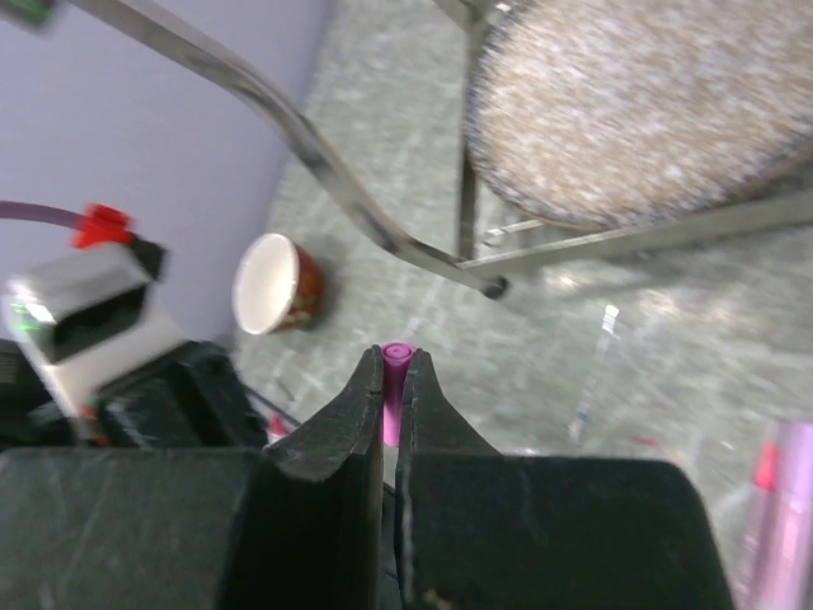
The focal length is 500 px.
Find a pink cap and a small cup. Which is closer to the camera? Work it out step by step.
Pink cap: pixel (396, 355), depth ≈ 13.8 cm
Small cup: pixel (277, 282), depth ≈ 60.1 cm
Compare the depths: 13.8 < 60.1
Closer: pink cap
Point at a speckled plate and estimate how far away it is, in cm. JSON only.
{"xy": [616, 113], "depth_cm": 34.4}
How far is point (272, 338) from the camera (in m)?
0.643
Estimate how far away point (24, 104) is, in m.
0.518
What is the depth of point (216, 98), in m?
0.650
